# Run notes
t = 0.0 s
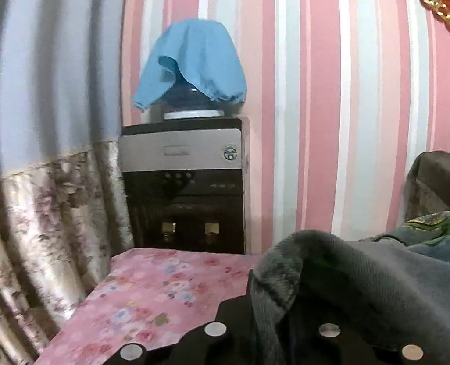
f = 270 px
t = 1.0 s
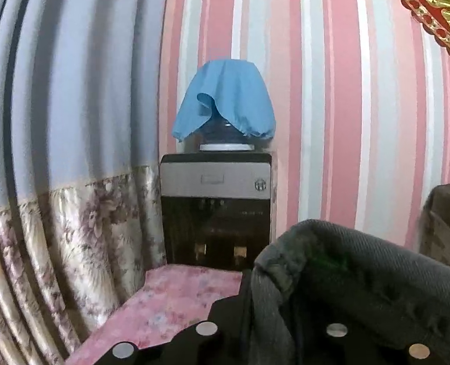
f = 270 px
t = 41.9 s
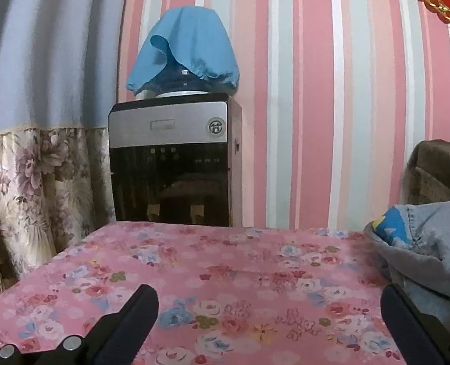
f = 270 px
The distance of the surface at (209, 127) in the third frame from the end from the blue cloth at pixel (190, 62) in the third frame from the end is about 0.220 m.
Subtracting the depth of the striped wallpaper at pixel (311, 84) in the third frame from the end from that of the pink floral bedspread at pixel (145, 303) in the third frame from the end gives -0.469 m.
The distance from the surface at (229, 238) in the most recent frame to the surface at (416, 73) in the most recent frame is 0.957 m.
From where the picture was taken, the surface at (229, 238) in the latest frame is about 0.507 m away.
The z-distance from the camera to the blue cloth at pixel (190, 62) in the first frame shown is 0.730 m.
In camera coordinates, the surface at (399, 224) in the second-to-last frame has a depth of 0.966 m.
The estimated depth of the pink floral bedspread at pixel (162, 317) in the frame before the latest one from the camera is 0.488 m.
